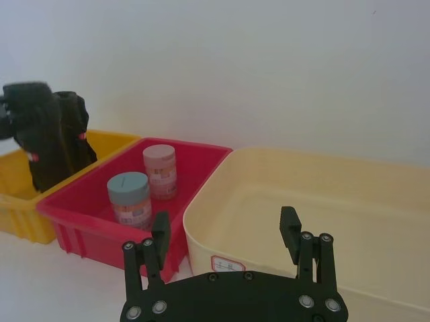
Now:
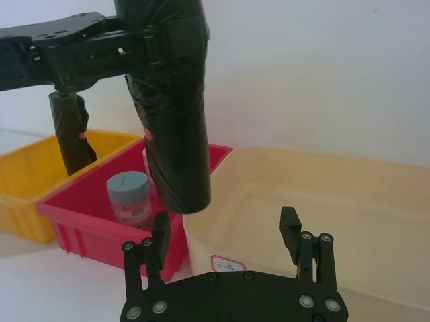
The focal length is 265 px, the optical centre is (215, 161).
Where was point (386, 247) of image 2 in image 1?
[385, 247]
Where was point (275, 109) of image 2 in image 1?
[274, 110]
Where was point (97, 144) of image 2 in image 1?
[97, 145]
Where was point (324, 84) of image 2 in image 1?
[324, 85]
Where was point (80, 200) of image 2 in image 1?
[80, 201]
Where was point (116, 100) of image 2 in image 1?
[116, 101]
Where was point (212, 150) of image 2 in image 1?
[212, 151]
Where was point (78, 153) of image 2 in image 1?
[79, 153]
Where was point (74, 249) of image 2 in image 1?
[74, 249]
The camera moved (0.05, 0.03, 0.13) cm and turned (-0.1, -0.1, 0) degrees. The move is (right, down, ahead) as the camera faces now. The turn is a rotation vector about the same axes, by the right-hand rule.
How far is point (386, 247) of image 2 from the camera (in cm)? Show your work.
Match in image 1: (385, 247)
Lens distortion: small
Without the rotation = (385, 247) rotated by (0.1, 0.1, 0) degrees = (386, 247)
Parallax in x = 386 - 386 = 0 px, too small to triangulate
Depth ≈ 33.7 cm
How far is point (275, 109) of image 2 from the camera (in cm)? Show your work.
Match in image 1: (274, 110)
Lens distortion: small
Without the rotation = (274, 110) rotated by (0.1, 0.1, 0) degrees = (275, 110)
Parallax in y = 110 - 109 = 1 px, too small to triangulate
Depth ≈ 47.4 cm
